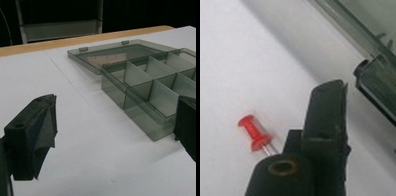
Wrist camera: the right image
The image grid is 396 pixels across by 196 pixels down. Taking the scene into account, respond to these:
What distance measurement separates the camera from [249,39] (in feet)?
0.513

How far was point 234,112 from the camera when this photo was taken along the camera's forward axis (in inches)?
6.02

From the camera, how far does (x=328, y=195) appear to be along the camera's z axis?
0.239 ft

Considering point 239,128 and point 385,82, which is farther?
point 239,128

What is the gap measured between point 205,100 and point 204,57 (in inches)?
0.73

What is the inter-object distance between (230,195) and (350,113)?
2.27 inches

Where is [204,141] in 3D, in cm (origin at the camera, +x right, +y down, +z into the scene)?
(-3.8, 1.8, 15.4)

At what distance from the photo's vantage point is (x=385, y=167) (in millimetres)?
136

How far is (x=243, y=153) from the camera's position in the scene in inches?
5.87

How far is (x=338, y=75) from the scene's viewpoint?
146 millimetres

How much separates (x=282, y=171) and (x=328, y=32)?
0.295ft

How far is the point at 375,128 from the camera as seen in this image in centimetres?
13.9

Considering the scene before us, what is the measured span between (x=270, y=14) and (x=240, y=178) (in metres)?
0.069

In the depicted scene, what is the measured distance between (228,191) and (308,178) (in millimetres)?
88

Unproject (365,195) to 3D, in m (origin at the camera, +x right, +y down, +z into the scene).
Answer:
(0.026, 0.037, 0.136)

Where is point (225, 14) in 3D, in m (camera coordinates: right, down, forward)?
(-0.030, -0.036, 0.161)

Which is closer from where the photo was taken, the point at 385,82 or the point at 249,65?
the point at 385,82

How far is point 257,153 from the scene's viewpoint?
148mm

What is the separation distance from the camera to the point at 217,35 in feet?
0.525

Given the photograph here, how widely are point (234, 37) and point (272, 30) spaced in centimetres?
1.7
